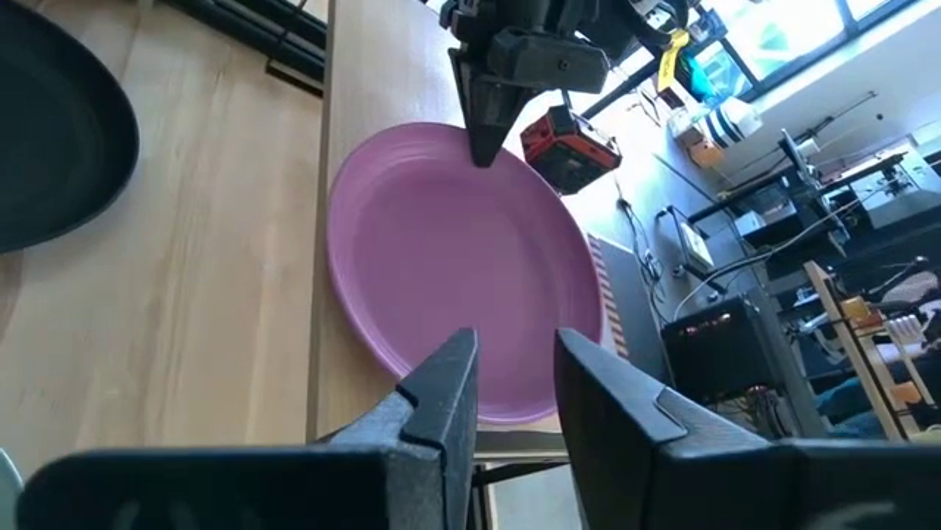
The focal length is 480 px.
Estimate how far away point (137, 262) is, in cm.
32.3
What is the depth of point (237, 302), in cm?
35.9
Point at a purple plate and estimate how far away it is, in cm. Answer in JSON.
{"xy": [459, 249], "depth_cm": 31.7}
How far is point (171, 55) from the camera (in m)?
0.409
